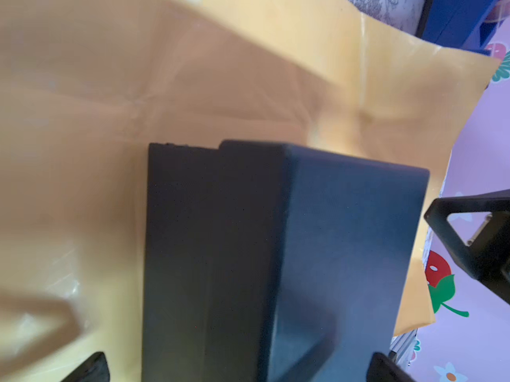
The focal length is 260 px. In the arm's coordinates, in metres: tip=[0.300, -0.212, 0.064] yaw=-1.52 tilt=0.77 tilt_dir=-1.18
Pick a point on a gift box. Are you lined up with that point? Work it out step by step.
Gift box: pixel (281, 274)
Where the gripper would land if lowered vertically: (236, 368)
Gap right in the picture ≈ -0.004 m
Gap up in the picture ≈ 0.042 m
Picture right, in the arm's axes = (cos(yaw), sin(yaw)) = (cos(-1.52), sin(-1.52)) = (0.051, -0.999)
Picture up, in the arm's axes = (-sin(yaw), cos(yaw)) = (0.999, 0.051)
Move = gap right · picture right + gap up · picture up = -0.004 · (0.051, -0.999) + 0.042 · (0.999, 0.051) = (0.042, 0.006) m
Target = tip + move = (0.300, -0.212) + (0.042, 0.006) = (0.342, -0.206) m
Length of the move = √(0.042² + 0.006²) = 0.042 m
Lined up (within 0.02 m)? 0.042 ≥ 0.02, so no
